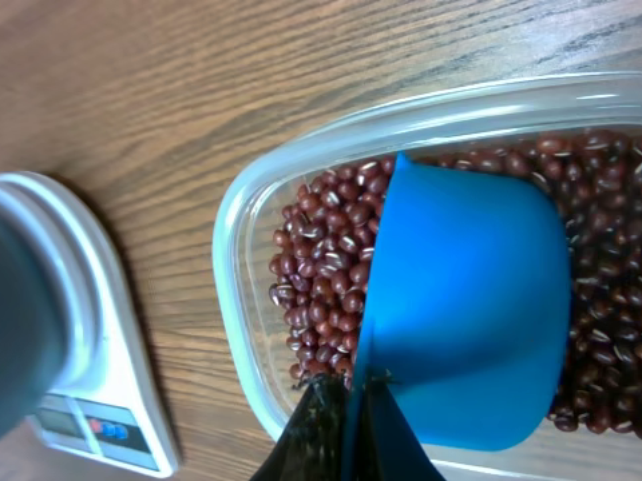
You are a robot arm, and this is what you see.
Of point column 277, row 46 and point column 198, row 303, the camera is farther from point column 198, row 303.
The Euclidean distance from point column 130, row 22 to point column 198, row 303 measures 6.4 inches.
Of the two, point column 603, row 28 and point column 94, row 436, the one nearest the camera is point column 603, row 28.
A string stretched from point column 277, row 46 to point column 603, row 28 would measure 5.2 inches.
The Euclidean distance from point column 185, row 350 to point column 94, row 436 measures 4.8 inches.
From where the picture was taken, point column 185, row 350 is about 11.3 inches away.
In this image, the depth of point column 130, row 22 is roughly 9.5 inches.
Seen from the camera, point column 226, row 58 lies at a depth of 8.5 inches.
